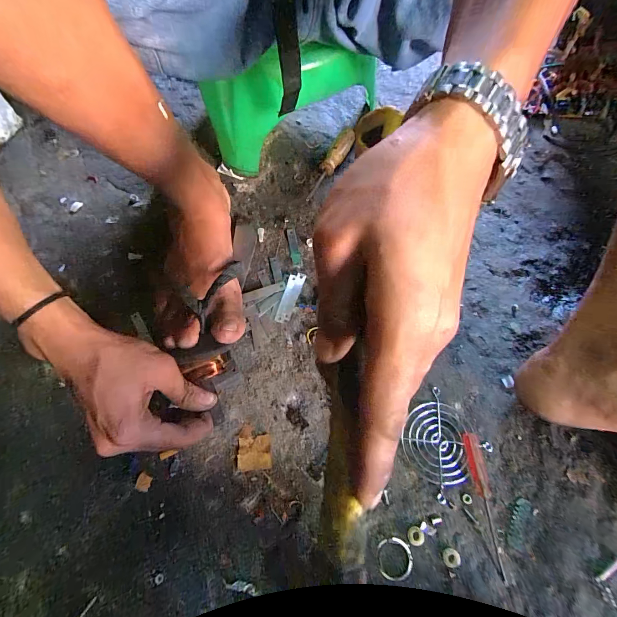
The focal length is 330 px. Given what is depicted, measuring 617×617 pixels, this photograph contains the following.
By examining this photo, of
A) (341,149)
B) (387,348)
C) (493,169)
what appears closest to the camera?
(387,348)

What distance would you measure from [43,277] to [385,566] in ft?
1.215

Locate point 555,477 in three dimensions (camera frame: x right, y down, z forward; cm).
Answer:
(23.6, 16.1, 31.8)

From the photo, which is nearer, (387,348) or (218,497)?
(387,348)

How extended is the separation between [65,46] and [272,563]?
393 mm

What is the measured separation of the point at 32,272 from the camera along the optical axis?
24.6 centimetres

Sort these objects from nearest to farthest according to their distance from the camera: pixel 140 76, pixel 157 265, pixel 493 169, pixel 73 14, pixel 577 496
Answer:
pixel 493 169 < pixel 73 14 < pixel 140 76 < pixel 577 496 < pixel 157 265

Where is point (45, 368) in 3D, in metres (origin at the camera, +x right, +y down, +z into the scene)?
(-0.301, 0.069, 0.381)

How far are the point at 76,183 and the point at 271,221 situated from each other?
1.028ft

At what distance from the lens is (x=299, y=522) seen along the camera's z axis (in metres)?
0.304

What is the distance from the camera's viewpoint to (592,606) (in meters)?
0.282

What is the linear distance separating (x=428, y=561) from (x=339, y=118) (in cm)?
61.3

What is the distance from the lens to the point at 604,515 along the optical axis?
30.8 centimetres

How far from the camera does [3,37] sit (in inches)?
6.28

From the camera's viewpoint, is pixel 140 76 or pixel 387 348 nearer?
pixel 387 348

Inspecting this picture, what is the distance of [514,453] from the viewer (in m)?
0.329

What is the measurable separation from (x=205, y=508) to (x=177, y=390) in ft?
0.385

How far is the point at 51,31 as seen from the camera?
17.4 centimetres

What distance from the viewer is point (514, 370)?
14.32 inches

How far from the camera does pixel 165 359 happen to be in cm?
28.5

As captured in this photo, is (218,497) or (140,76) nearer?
(140,76)

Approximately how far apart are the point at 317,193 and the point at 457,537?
428mm

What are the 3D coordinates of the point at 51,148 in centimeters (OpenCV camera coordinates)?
(-41.7, -26.0, 54.1)
